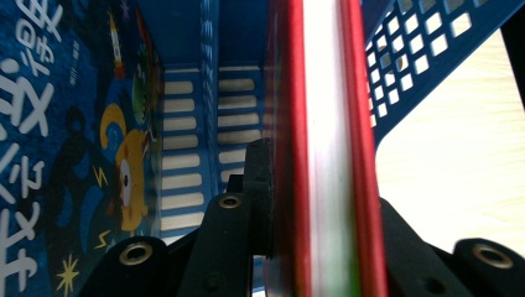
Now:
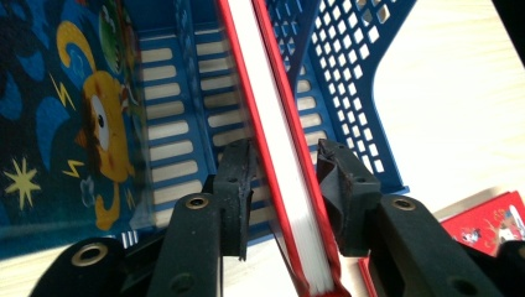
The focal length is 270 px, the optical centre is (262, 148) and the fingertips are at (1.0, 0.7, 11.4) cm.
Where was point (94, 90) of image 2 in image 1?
[123, 155]
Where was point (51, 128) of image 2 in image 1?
[90, 214]
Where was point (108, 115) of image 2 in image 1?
[131, 170]
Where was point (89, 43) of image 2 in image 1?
[123, 112]
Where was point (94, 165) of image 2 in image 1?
[117, 225]
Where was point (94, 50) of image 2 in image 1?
[127, 115]
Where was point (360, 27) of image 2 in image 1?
[382, 86]
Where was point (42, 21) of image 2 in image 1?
[91, 120]
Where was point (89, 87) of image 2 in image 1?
[120, 154]
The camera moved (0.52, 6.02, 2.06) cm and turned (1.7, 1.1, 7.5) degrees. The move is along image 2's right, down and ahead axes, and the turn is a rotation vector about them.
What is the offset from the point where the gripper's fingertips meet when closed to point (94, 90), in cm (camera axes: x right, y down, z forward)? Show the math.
Same point in image 1: (123, 155)
Lens distortion: small
Without the rotation = (123, 155) rotated by (-1.7, -1.1, -7.5) degrees = (119, 182)
Shift in y = 182 - 90 = 92 px
Pixels from centre = 182 - 148 = 34 px
Depth = (focal length * move down - pixels from centre * move ahead) / shift = (270 * 6.02 - 34 * 2.06) / 92 = (1625.4 - 70.04) / 92 = 1555.36 / 92 = 16.9 cm
Right of the camera = (x - centre x) * depth / focal length = (94 - 262) * 16.9 / 270 = -10.5 cm
Down from the camera = (y - centre y) * depth / focal length = (90 - 148) * 16.9 / 270 = -3.6 cm
From the fingertips = (right, down, depth) - fingertips = (-10.5, -3.6, 16.9) - (1.0, 0.7, 11.4) = (-11.5, -4.3, 5.5) cm
Between the fingers? no
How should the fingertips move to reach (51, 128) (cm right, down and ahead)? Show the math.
Same point in image 1: (90, 214)
Lens distortion: small
Without the rotation = (90, 214) rotated by (-1.7, -1.1, -7.5) degrees = (92, 246)
Shift in y = 246 - 128 = 118 px
Pixels from centre = 246 - 148 = 98 px
Depth = (focal length * move down - pixels from centre * move ahead) / shift = (270 * 6.02 - 98 * 2.06) / 118 = (1625.4 - 201.88) / 118 = 1423.52 / 118 = 12.1 cm
Right of the camera = (x - centre x) * depth / focal length = (51 - 262) * 12.1 / 270 = -9.5 cm
Down from the camera = (y - centre y) * depth / focal length = (128 - 148) * 12.1 / 270 = -0.9 cm
From the fingertips = (right, down, depth) - fingertips = (-9.5, -0.9, 12.1) - (1.0, 0.7, 11.4) = (-10.5, -1.6, 0.7) cm
Between the fingers? no
